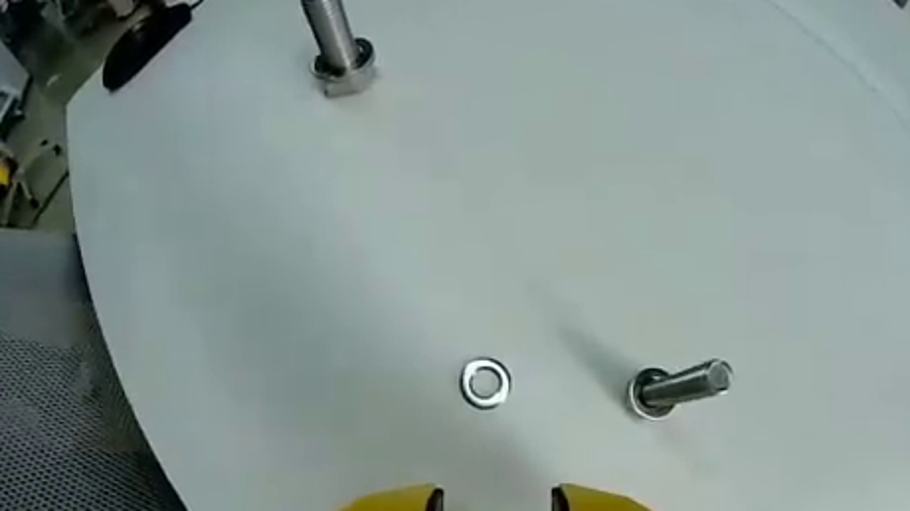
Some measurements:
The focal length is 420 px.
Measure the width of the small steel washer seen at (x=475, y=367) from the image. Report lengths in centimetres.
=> It's about 1.9 centimetres across.
